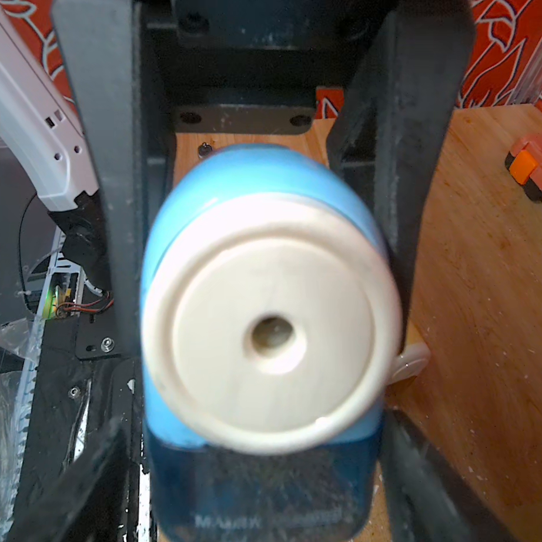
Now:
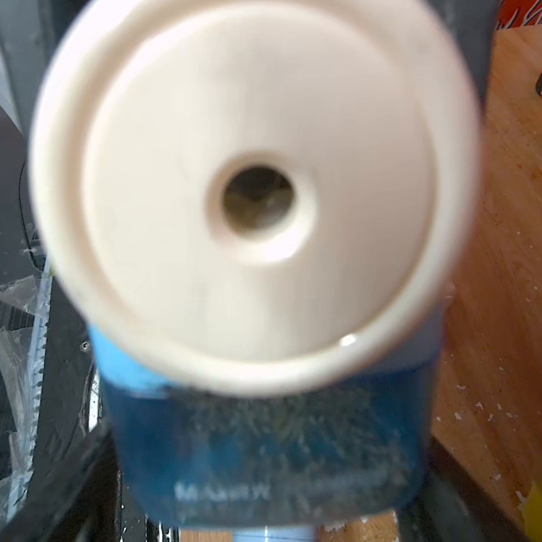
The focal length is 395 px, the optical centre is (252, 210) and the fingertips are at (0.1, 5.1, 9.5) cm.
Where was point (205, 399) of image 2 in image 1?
[223, 454]
